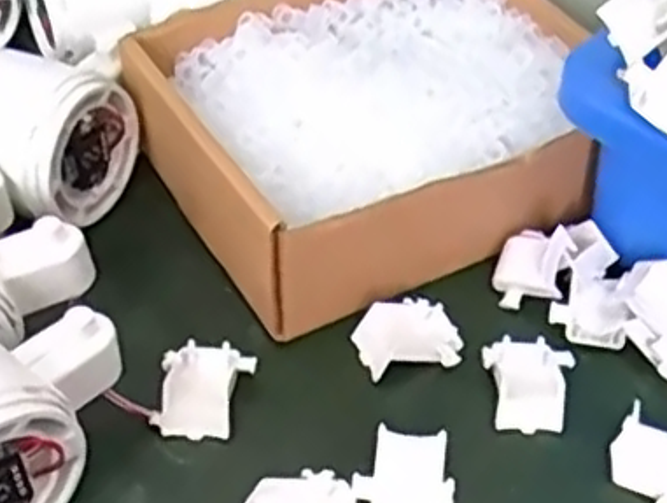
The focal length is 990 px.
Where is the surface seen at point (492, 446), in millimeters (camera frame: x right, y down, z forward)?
(51, 62, 316)

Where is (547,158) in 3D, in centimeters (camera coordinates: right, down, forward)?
(7.6, -3.3, 35.1)

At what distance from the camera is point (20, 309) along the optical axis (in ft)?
1.028

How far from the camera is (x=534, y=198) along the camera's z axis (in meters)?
0.362

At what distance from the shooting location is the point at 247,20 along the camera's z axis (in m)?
0.403

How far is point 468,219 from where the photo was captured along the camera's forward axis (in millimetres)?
353

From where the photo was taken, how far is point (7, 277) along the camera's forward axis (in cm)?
30.8

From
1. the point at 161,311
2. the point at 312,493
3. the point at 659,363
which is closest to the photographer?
the point at 312,493

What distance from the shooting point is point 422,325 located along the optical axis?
340mm

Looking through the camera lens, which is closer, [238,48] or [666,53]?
[666,53]

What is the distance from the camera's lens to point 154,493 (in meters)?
0.304

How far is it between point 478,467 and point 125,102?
0.190 meters

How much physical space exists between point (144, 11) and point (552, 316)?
0.700 feet

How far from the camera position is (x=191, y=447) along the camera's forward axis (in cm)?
31.3

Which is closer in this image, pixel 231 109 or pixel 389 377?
pixel 389 377

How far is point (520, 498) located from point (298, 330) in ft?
0.313

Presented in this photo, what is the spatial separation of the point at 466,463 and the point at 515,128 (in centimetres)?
12.6

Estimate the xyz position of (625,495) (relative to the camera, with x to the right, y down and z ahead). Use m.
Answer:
(0.090, 0.075, 0.301)

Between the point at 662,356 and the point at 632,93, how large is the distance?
0.292 ft

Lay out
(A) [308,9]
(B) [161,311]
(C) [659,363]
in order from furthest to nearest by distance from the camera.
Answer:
(A) [308,9] → (B) [161,311] → (C) [659,363]

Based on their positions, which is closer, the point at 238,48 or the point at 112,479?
the point at 112,479

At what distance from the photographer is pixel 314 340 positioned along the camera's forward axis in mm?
346

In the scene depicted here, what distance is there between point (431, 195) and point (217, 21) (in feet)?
0.423
